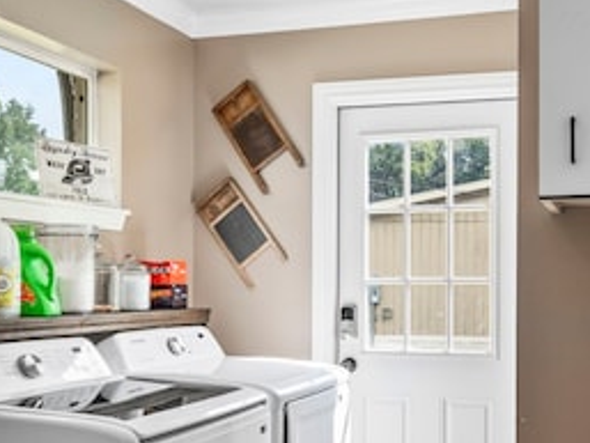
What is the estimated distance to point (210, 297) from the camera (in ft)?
12.0

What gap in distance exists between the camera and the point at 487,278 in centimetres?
324

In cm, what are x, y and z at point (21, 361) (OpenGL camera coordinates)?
(-71, -38, -228)

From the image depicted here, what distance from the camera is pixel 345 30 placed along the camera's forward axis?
11.5 ft

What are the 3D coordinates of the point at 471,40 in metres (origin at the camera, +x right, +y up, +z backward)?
(0.71, 0.72, -3.27)

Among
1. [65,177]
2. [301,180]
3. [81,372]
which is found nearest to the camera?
[81,372]

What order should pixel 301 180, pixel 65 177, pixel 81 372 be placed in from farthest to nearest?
pixel 301 180, pixel 65 177, pixel 81 372

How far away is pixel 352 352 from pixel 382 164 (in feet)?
2.63

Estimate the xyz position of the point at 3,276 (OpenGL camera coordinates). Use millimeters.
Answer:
(-797, -160, -2423)

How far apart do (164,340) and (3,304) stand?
681 millimetres

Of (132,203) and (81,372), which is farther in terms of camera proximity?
(132,203)

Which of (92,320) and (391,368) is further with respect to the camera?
(391,368)

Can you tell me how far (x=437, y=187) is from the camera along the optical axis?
337 cm

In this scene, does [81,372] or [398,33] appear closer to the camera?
[81,372]

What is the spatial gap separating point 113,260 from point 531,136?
1.94m

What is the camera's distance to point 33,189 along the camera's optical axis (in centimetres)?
293

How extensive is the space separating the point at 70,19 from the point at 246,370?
4.43ft

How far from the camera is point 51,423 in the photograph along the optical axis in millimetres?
1873

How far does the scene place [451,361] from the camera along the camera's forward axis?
3.26 metres

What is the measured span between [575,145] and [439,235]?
6.90 feet

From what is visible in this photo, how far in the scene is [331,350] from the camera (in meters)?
3.45

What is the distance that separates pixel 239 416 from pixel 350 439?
985 millimetres

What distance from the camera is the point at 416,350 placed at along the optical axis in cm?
333
